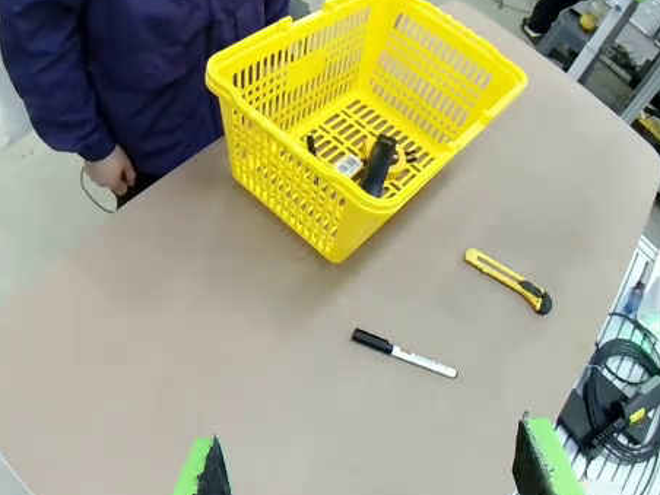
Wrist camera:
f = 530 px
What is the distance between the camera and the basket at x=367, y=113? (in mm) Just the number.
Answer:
808
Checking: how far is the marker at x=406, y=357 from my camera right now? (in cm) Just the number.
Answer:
61.4
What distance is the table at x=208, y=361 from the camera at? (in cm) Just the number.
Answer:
56.6
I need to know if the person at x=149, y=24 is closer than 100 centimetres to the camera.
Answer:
Yes.
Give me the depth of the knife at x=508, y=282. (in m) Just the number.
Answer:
0.703
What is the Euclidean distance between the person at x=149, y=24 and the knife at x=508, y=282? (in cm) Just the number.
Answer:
60.8
